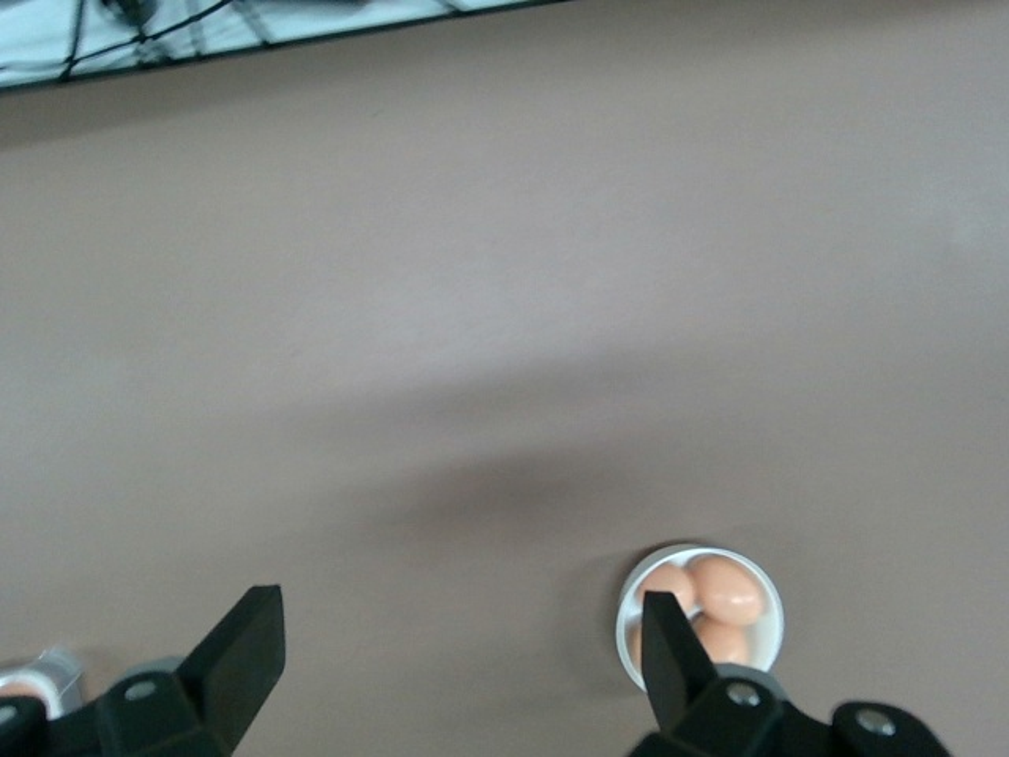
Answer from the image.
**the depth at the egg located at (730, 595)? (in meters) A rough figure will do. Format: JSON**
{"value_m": 0.44}

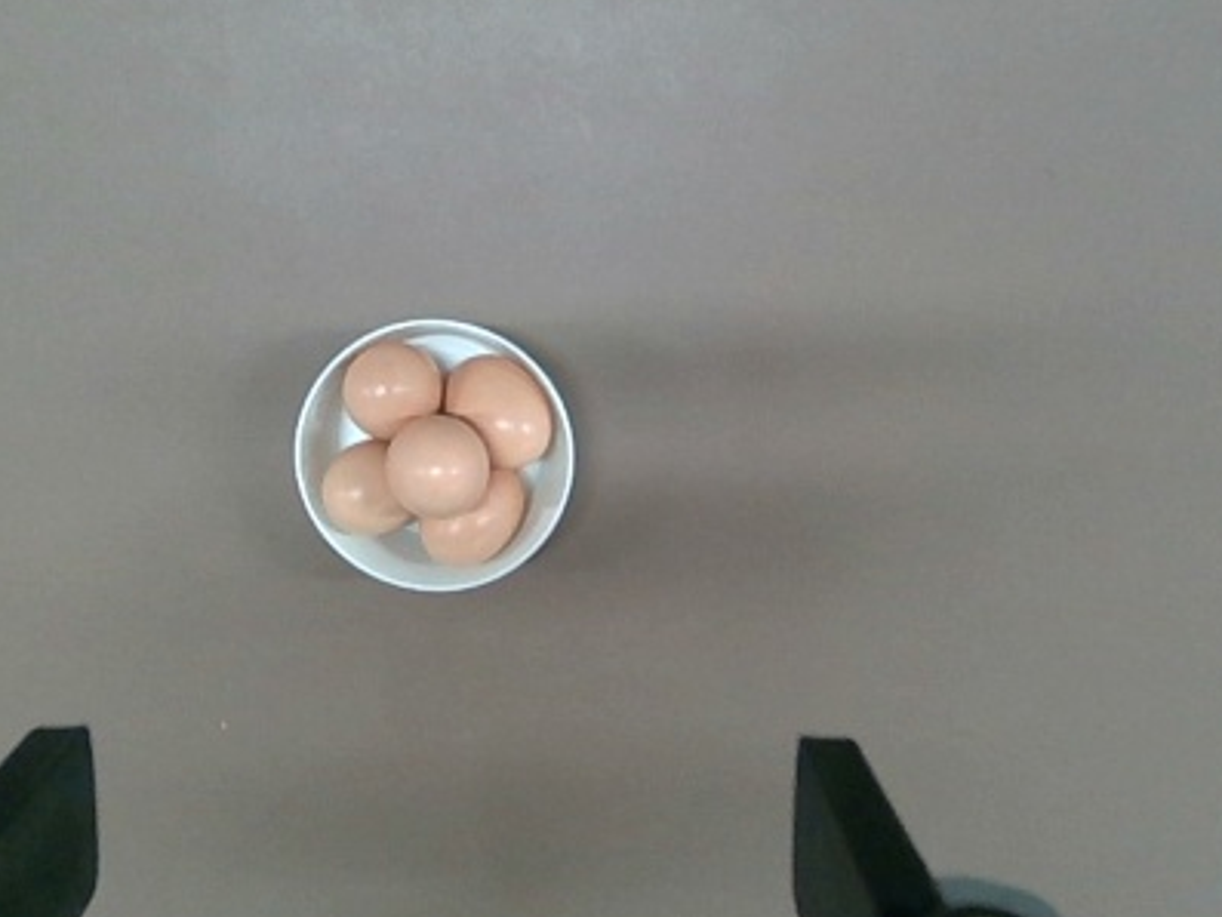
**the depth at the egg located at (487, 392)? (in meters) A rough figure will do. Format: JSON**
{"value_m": 0.51}

